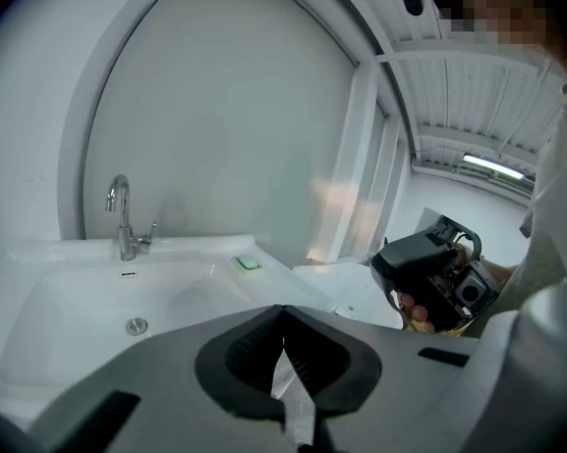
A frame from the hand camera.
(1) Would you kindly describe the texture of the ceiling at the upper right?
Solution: The ceiling has a ribbed, corrugated look with beams running across it.
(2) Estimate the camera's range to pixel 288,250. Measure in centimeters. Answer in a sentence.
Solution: The camera is 115.3 centimetres from pixel 288,250.
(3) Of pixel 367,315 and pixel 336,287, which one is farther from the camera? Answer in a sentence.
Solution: It would be pixel 336,287.
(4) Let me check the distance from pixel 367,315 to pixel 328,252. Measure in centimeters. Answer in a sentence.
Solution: It's about 76.5 centimetres.
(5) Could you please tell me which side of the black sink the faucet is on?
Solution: The sink is actually white; the faucet is at its back.
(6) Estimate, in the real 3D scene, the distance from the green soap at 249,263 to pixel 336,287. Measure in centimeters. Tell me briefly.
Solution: About 58.3 centimetres, straight-line.
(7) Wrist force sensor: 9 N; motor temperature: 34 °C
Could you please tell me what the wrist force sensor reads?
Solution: 9 N
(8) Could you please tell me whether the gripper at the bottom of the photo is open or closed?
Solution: The gripper appears to be closed, or nearly so, with its dark jaws close together.
